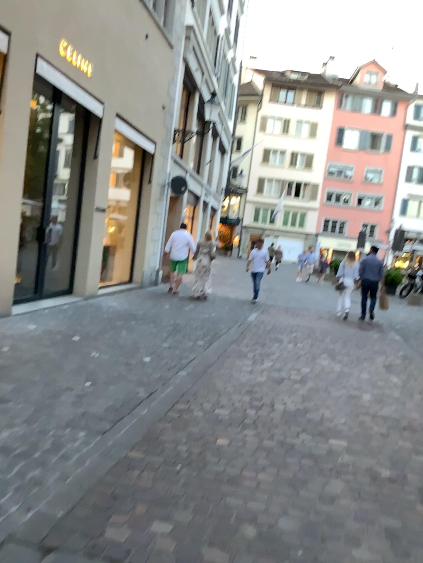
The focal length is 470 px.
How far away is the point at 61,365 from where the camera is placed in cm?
419

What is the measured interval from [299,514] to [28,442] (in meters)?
1.69

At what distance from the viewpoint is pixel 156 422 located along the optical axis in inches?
136

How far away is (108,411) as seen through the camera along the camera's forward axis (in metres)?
3.53

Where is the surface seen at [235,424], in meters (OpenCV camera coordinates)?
(0.19, 1.15, 3.60)

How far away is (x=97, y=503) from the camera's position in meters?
2.36

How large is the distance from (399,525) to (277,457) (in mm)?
867

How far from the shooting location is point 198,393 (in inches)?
161

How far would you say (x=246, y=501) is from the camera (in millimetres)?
2516

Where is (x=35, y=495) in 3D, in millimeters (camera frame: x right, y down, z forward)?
(-893, 1120, 2389)

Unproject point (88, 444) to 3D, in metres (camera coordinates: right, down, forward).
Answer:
(-0.78, 1.08, 2.99)

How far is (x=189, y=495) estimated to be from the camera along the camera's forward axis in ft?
8.23

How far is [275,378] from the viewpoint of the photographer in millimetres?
4703

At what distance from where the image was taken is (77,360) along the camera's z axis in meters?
4.35

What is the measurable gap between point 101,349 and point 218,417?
1.60 m
